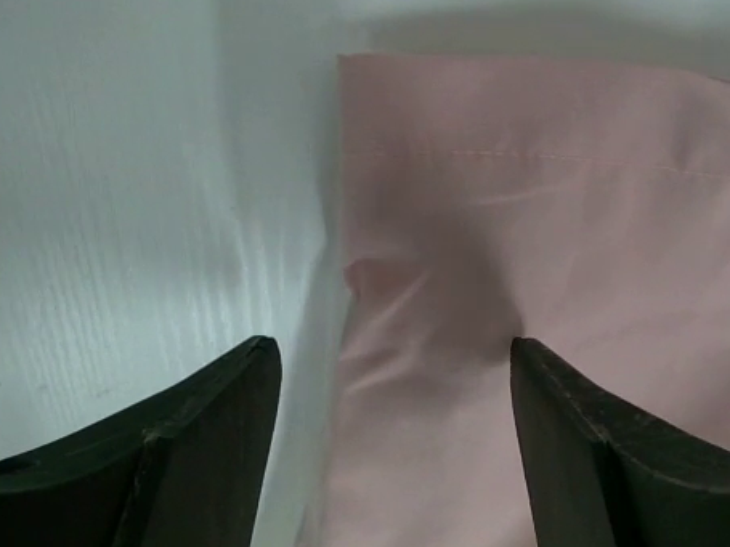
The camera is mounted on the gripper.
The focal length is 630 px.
| true distance pixel (390, 210) to pixel (531, 13) | 56 millimeters |
| pixel (233, 295) distance from pixel (214, 202) | 26 millimeters |
| viewer distance to pixel (233, 295) | 165 millimeters |
| measured depth of pixel (350, 259) | 153 millimeters |
